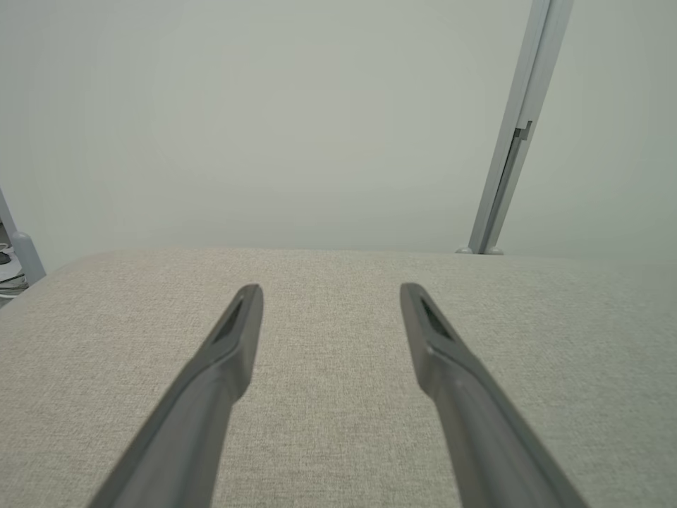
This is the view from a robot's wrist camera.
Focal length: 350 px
Q1. Point 300,101 is how far from the camera?
(A) 43.4 inches (B) 14.2 inches (C) 24.8 inches
A1. C

Q2. What is the distance between the camera and point 79,478?
(A) 28.6 inches (B) 57.4 inches (C) 14.2 inches (D) 7.1 inches
A2. D

Q3. Distance to point 290,192 exceeds distance to point 505,311 by how much?
(A) 27.4 inches (B) 14.9 inches (C) 50.4 inches
A3. B

Q4. Could you estimate how far point 87,442 is from the camera?
(A) 7.8 inches (B) 4.2 inches
A4. A

Q5. From this vantage point, how far off is point 85,253?
(A) 66.1 inches (B) 30.1 inches
A5. B

